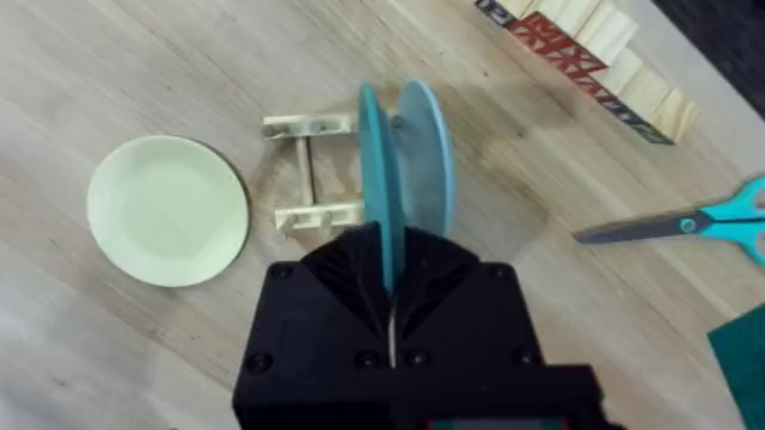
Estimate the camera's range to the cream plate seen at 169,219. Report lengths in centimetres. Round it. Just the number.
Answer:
33
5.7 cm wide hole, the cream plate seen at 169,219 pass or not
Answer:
no
